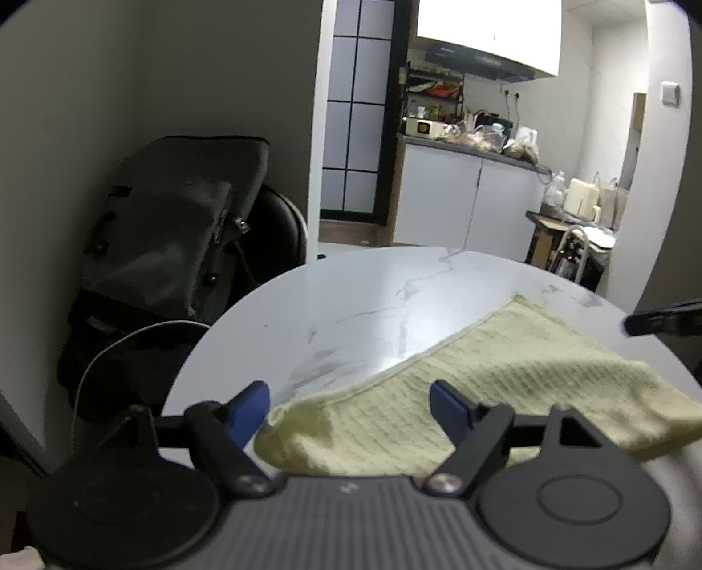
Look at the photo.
**Question:** What depth would a depth sensor at the camera report for the pale yellow-green waffle-weave towel at (485,368)? Reply in plain English.
**Answer:** Relative to the camera, the pale yellow-green waffle-weave towel at (485,368) sits at a depth of 0.226 m.

**Question:** Say the depth of the black bag at (173,235). Reply in plain English.
**Answer:** The photo places the black bag at (173,235) at a depth of 0.529 m.

**Question:** From the camera, how far is the round white marble table at (352,301)? Reply in plain English.
**Answer:** The round white marble table at (352,301) sits 0.314 m from the camera.

**Question:** What's the camera depth reading for the surface at (509,171)? Reply in plain English.
**Answer:** The depth at the surface at (509,171) is 1.805 m.

**Question:** Out of the surface at (502,146) and the surface at (564,228), which one is the farther away? Reply in plain English.
**Answer:** Between the surface at (564,228) and the surface at (502,146), the one that lies farther from the camera is the surface at (502,146).

